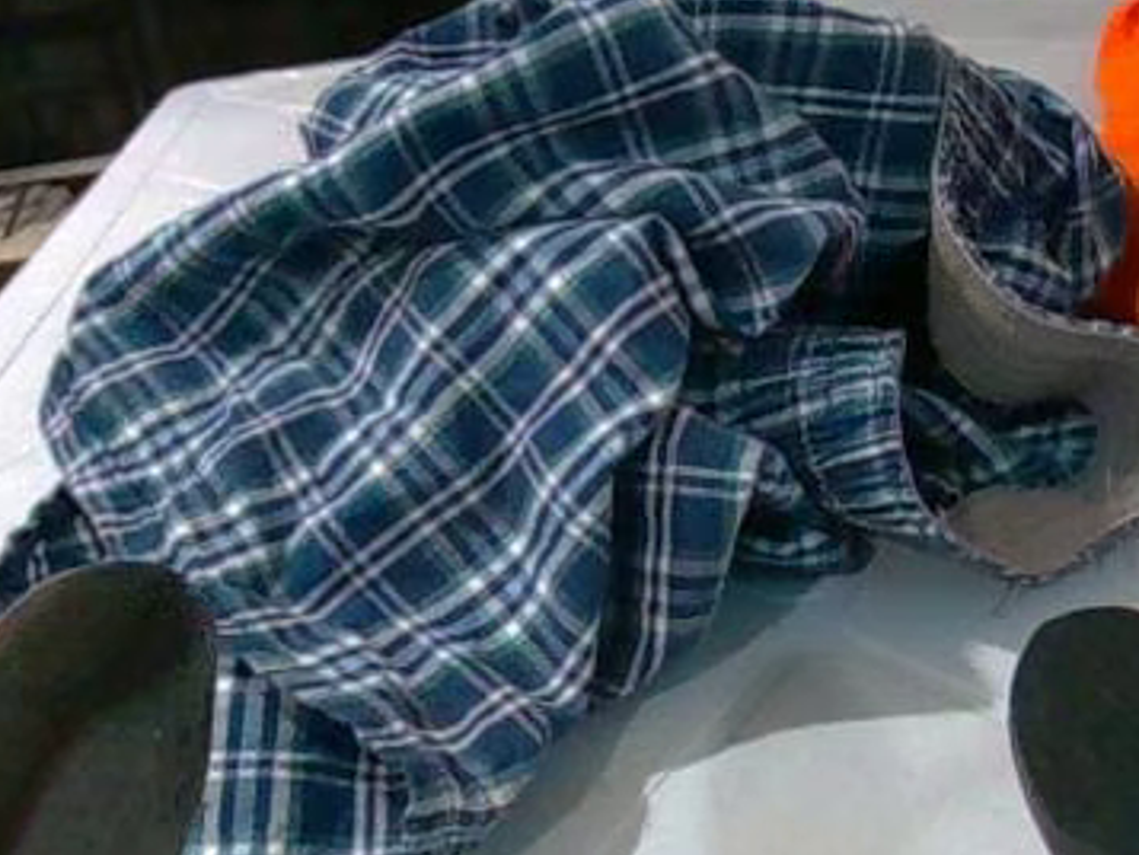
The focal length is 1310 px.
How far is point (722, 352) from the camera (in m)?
0.245
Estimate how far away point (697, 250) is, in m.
0.238
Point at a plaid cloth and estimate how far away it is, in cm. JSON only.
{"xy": [457, 400], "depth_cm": 24.3}
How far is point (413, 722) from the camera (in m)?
0.209
